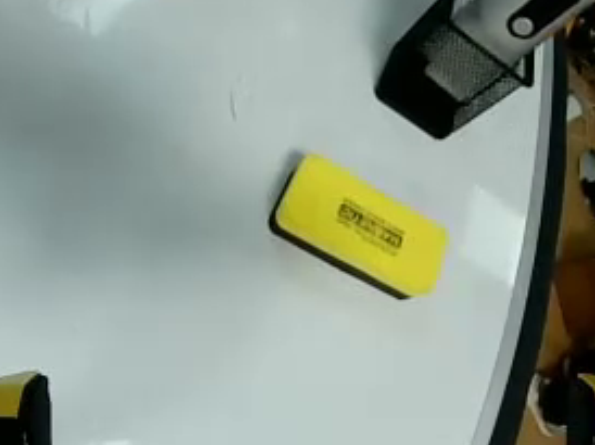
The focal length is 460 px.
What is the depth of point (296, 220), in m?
0.260
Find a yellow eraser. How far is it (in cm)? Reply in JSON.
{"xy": [361, 224], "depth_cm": 27.4}
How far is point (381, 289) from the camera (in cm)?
28.9
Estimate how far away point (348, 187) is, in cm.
27.9
